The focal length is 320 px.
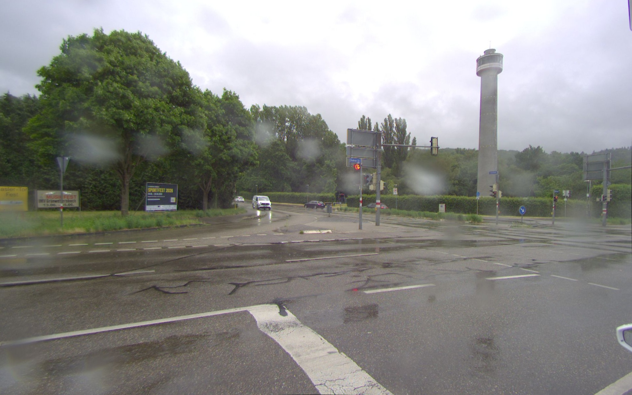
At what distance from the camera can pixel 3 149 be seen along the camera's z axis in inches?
1305

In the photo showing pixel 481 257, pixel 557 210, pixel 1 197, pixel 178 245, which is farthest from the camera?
pixel 557 210

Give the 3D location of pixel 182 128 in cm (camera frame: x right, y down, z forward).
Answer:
(-868, -437, 2066)

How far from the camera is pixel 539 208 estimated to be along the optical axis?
153 ft

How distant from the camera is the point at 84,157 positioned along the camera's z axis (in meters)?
22.2

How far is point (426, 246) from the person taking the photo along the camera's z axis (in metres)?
10.8

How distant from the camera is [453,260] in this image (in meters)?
8.36

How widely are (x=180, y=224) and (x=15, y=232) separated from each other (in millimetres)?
7120

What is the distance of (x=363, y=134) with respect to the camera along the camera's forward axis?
21.6 metres

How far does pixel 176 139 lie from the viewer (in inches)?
912

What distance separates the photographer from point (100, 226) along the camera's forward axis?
14123 mm

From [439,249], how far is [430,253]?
1189 mm

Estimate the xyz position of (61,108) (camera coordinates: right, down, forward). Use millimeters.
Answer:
(-14074, -4823, 17764)

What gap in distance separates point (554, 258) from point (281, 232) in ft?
31.8

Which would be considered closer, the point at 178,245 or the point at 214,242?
the point at 178,245

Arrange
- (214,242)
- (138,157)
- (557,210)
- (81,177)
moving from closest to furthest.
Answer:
(214,242) → (138,157) → (81,177) → (557,210)

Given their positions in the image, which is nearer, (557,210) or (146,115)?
(146,115)

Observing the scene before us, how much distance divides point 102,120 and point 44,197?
21.0 feet

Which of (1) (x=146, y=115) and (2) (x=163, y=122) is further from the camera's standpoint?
(2) (x=163, y=122)

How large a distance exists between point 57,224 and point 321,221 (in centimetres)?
1351

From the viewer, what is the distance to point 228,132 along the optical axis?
95.3 feet

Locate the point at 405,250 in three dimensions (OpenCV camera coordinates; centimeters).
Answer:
(267, 150, 992)

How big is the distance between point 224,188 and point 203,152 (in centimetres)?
1799
